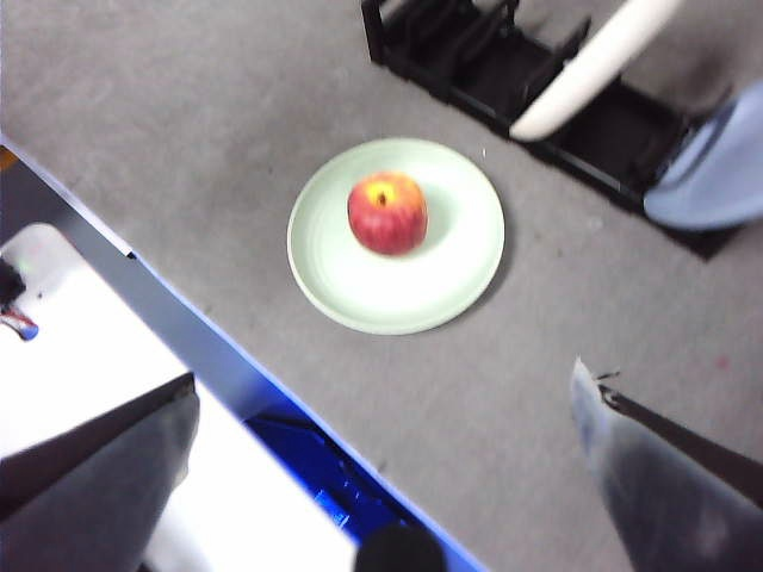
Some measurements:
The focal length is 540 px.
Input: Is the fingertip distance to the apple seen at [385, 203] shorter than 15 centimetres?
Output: No.
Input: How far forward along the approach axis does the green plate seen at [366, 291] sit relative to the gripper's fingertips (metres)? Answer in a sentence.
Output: Along where the gripper points, the separation between its tips and the green plate seen at [366, 291] is 0.339 metres.
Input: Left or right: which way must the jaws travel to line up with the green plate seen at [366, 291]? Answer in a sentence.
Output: The green plate seen at [366, 291] lies to the gripper's left.
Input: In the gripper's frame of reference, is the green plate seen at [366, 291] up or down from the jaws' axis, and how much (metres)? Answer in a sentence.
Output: The TCP, moving up or down in gripper coordinates to center on the green plate seen at [366, 291], needs to go 0.111 metres down.
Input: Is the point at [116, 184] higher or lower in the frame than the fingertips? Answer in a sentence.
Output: In the frame, the point at [116, 184] appears higher than the fingertips.
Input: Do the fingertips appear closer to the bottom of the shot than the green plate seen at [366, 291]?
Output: Yes.
